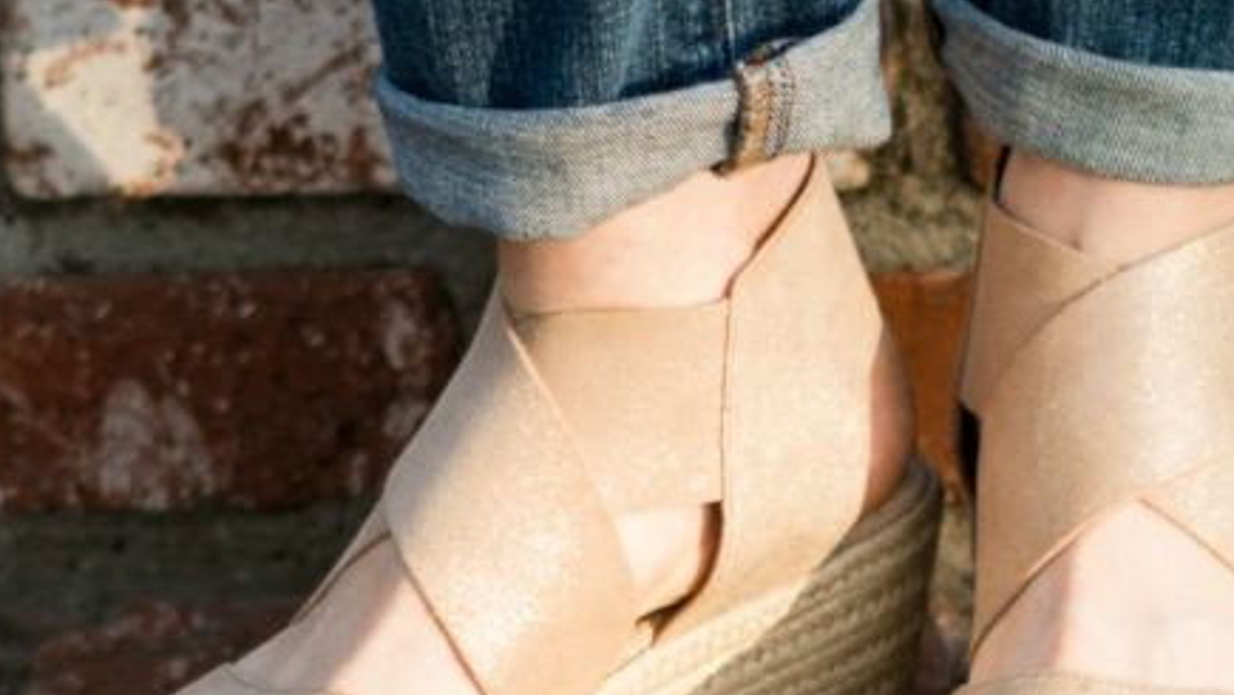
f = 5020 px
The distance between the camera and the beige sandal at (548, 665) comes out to 1.047 m.
